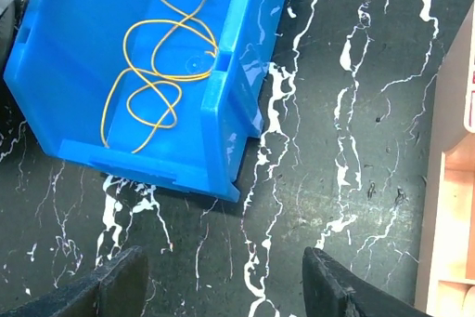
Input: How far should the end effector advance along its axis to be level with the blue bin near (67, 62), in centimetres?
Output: approx. 19.2 cm
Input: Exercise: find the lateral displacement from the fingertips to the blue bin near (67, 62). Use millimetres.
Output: 120 mm to the left
